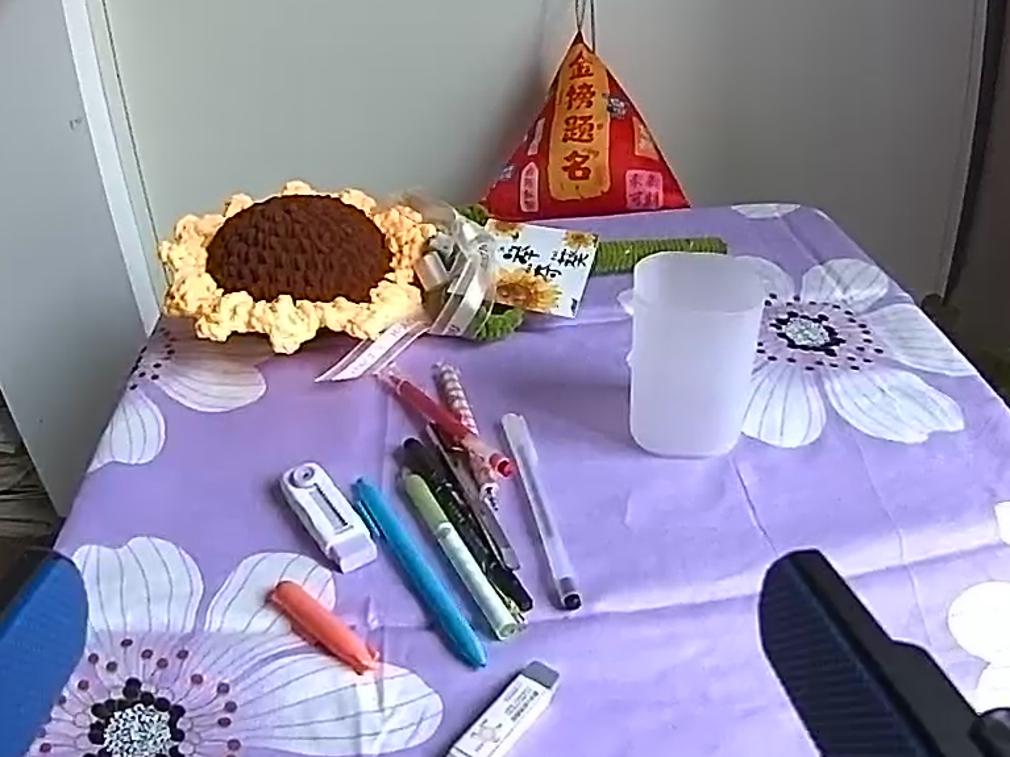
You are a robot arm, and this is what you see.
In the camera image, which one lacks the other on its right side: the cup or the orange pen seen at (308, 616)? the cup
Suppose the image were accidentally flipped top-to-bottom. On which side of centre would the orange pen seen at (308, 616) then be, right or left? left
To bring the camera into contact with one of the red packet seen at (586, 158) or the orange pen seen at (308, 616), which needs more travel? the red packet
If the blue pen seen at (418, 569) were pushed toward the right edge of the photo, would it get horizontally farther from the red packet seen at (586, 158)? no
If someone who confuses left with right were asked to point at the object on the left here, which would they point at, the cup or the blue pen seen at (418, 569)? the cup
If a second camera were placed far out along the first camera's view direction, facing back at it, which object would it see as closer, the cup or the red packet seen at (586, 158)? the red packet
